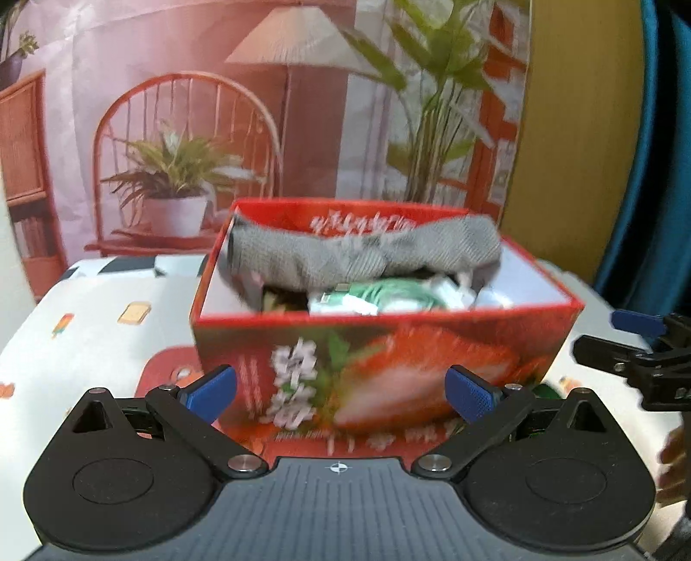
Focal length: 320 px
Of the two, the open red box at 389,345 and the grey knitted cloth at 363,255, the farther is the grey knitted cloth.
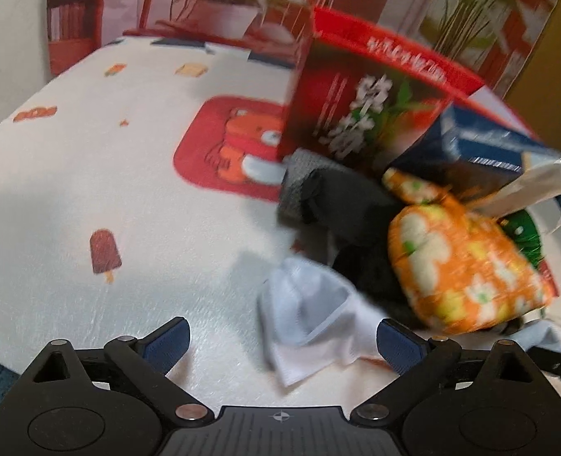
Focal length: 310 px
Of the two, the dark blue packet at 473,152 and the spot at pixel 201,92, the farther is the spot at pixel 201,92.
